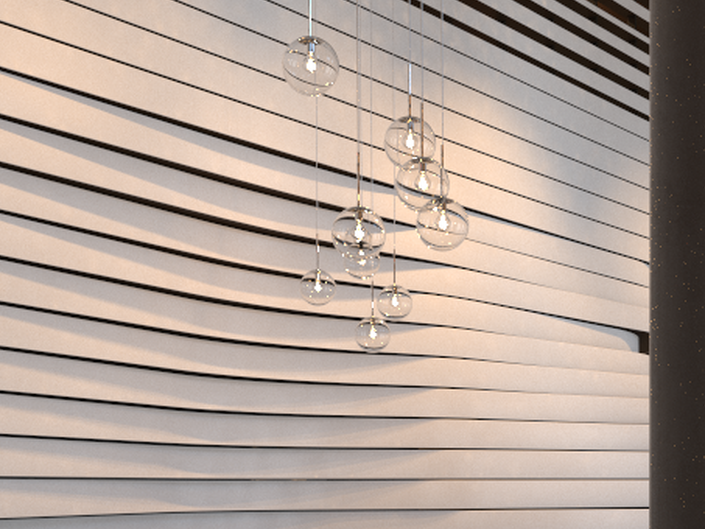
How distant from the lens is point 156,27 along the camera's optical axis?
6565 millimetres

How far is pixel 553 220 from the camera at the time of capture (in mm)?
9182

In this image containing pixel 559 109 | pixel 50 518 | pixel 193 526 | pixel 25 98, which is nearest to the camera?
pixel 25 98

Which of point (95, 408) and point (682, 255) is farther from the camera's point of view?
point (95, 408)

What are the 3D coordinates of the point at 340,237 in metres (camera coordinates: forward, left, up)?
(4.35, 0.03, 0.08)

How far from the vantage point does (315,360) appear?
776 cm

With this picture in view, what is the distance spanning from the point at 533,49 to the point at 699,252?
6.34 metres

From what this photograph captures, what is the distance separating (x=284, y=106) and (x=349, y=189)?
643 millimetres

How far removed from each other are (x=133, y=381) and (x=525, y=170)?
326 cm

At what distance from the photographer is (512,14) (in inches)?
354

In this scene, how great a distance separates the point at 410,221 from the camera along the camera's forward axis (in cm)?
798

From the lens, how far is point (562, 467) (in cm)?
829

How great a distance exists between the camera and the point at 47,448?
20.7ft

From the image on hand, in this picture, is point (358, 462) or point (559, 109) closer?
point (358, 462)

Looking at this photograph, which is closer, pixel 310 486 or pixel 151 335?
pixel 151 335

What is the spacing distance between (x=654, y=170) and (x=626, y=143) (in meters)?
7.11

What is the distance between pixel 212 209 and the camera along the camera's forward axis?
6898mm

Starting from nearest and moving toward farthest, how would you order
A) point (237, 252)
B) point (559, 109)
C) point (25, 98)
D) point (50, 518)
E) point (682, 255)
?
point (682, 255) → point (25, 98) → point (50, 518) → point (237, 252) → point (559, 109)

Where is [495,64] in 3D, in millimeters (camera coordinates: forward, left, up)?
(8787, -892, 1208)

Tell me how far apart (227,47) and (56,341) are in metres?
1.67

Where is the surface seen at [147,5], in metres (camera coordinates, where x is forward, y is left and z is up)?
(6.54, 0.89, 1.11)

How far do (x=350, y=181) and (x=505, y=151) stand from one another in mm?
1524

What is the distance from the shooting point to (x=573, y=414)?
8.57 m
